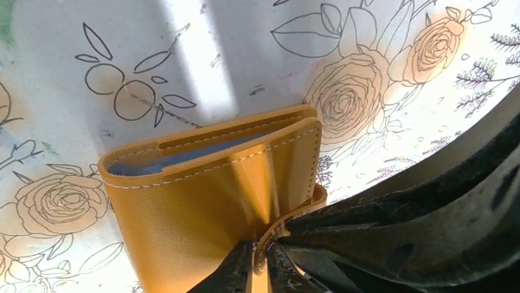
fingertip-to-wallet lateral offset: 15mm to the left
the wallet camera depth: 117mm
